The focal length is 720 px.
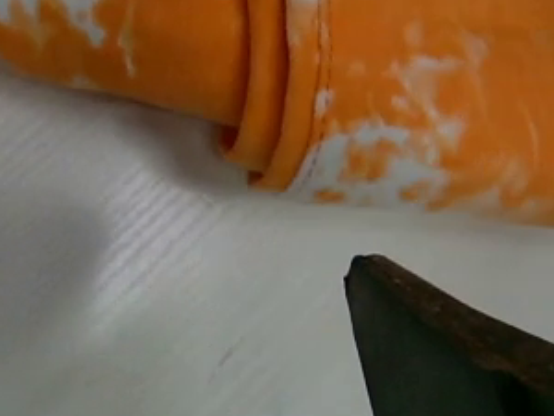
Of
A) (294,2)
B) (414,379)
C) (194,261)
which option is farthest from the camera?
(194,261)

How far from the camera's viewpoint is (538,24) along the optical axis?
0.216 meters

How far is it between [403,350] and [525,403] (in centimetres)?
4.1

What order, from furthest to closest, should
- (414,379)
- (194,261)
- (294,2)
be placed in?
1. (194,261)
2. (294,2)
3. (414,379)

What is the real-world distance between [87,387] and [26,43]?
0.095 metres

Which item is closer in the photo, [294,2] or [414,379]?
[414,379]

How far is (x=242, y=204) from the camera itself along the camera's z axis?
0.711 feet

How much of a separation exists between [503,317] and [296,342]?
0.094 m

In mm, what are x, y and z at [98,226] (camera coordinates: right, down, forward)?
(-48, 5, 192)

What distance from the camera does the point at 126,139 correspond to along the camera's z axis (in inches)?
7.67

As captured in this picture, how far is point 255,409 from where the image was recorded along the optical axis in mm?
223

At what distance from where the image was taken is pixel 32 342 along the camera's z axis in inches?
7.22

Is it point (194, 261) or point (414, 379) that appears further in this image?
point (194, 261)

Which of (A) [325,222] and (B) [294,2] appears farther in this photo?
(A) [325,222]

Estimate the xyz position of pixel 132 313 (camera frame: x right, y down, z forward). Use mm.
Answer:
(-41, 29, 199)

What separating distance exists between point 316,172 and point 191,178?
4.4 cm

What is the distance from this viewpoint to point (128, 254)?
0.197 meters

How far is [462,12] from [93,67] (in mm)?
102

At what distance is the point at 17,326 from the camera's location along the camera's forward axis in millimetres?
181

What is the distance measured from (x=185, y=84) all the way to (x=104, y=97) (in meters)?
0.039

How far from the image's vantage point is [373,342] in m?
0.140

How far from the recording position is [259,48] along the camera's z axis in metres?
0.159

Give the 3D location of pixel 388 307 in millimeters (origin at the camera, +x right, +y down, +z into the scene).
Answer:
(19, 17, 129)
